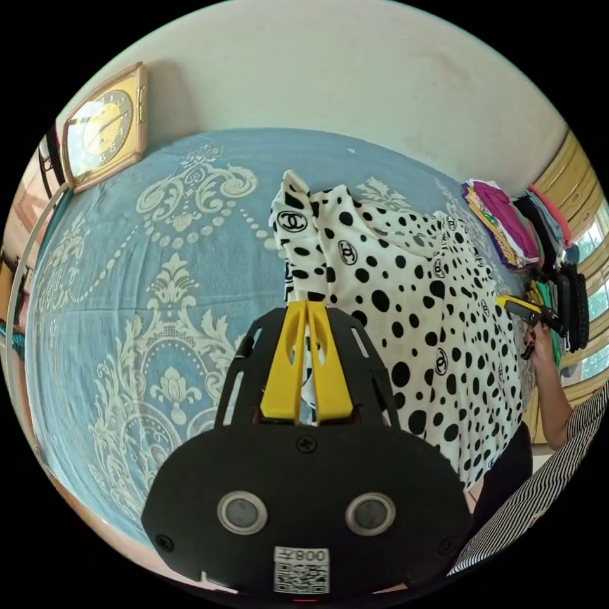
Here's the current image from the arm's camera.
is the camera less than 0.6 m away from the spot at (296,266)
yes
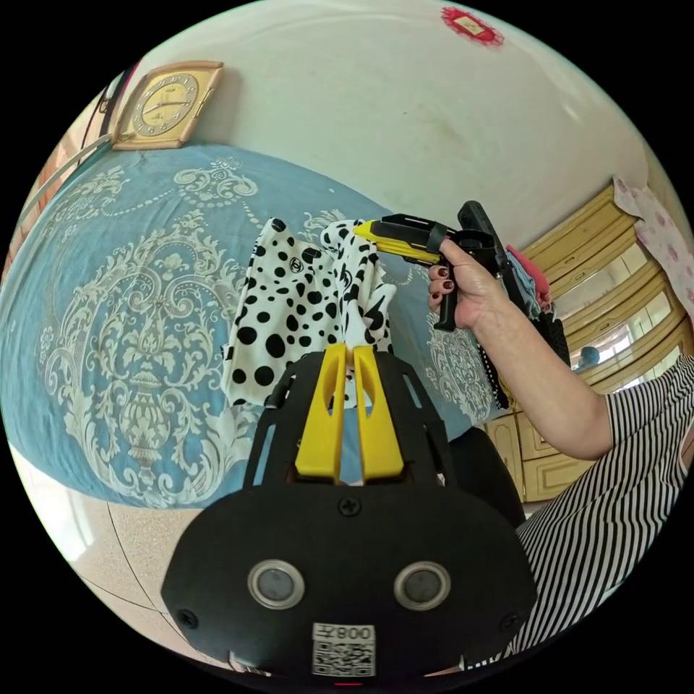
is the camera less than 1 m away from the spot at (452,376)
yes
